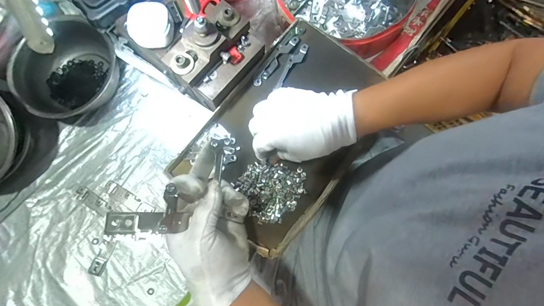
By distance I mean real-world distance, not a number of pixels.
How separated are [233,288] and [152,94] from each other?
1.165 feet

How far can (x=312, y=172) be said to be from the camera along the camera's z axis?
0.37 meters

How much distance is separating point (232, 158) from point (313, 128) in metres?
0.13

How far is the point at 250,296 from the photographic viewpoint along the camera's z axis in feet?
0.96

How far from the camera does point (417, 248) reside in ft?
0.73

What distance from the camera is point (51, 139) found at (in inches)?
17.50

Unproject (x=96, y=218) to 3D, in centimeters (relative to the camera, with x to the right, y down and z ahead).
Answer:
(-27.9, 10.4, 42.2)

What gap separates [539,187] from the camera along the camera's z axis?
183 mm

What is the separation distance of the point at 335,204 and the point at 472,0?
3.489 ft

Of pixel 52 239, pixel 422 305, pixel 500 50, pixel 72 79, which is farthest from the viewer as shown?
pixel 72 79

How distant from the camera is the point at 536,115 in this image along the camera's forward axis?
240mm

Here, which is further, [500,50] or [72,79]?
[72,79]

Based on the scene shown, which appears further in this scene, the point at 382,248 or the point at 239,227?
the point at 239,227

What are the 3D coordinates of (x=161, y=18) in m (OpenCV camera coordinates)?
(-0.141, -0.172, 0.341)

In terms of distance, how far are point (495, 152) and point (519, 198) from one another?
0.163 ft

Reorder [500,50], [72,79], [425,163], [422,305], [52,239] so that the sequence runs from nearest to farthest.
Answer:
[422,305] < [425,163] < [500,50] < [52,239] < [72,79]

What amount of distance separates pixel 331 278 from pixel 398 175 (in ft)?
0.55

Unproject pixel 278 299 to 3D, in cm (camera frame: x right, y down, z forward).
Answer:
(1.2, 26.2, 47.7)

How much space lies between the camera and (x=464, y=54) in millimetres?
316

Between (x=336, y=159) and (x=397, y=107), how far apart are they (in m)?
0.10

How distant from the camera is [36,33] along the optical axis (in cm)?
42.9

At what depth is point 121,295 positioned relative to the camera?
40.0 centimetres

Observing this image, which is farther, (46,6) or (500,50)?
(46,6)
